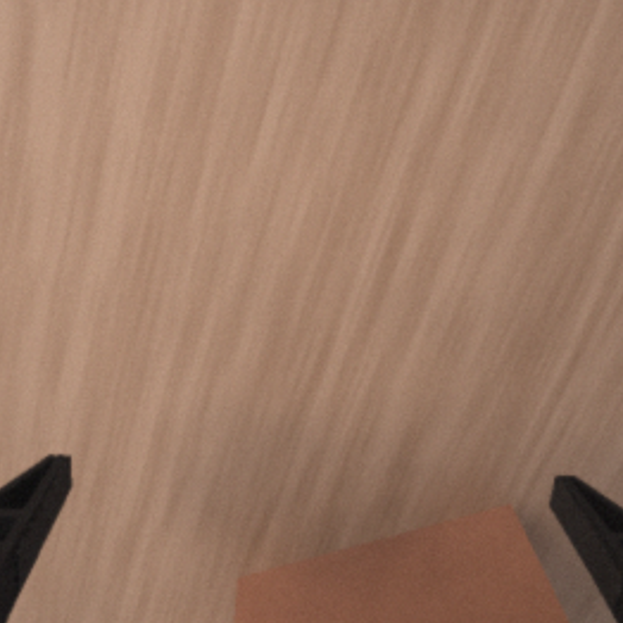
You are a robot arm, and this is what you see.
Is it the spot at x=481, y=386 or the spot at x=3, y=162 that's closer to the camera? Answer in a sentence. It's the spot at x=3, y=162.
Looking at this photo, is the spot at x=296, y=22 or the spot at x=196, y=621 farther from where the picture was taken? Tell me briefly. The spot at x=196, y=621, I'd say.
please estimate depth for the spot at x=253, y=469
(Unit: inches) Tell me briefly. Around 6.1 inches.
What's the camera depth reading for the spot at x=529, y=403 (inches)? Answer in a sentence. That's 5.9 inches.
